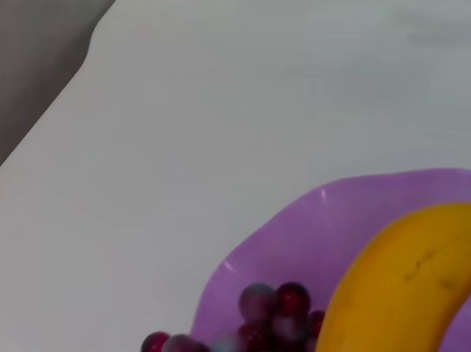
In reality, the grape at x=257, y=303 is 19 mm wide.
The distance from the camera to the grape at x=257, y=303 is 292 mm.
